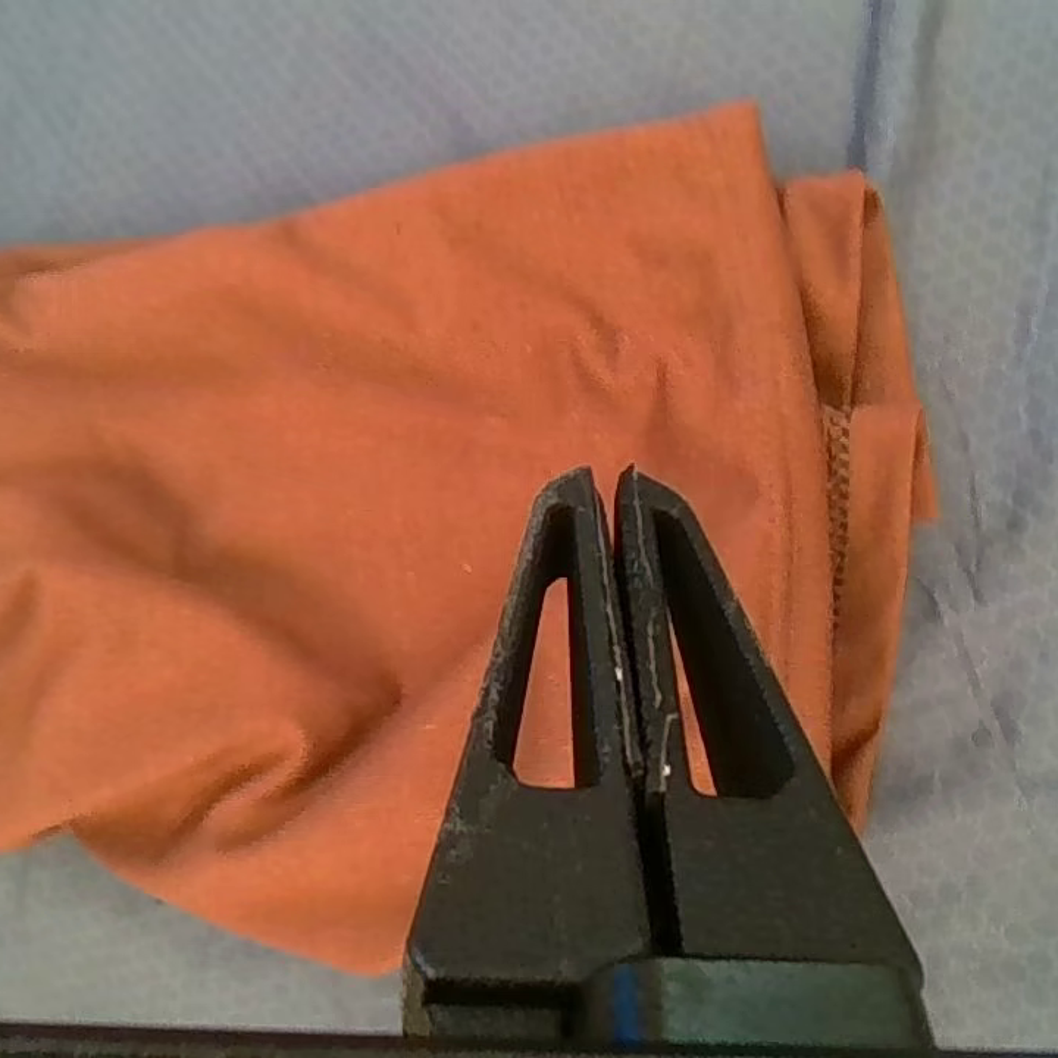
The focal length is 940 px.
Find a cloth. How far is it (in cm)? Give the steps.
Pixel: (99, 614)
Edges: (177, 237), (317, 956)
Apparent span = √((317 − 177)² + (956 − 237)²) = 733 px
Real span ≈ 22.8 cm
Depth = focal length × real span / apparent span = 940 × 22.8 / 733 = 29.2 cm
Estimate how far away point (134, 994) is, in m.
0.313
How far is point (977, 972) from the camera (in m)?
0.251
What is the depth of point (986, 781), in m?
0.258
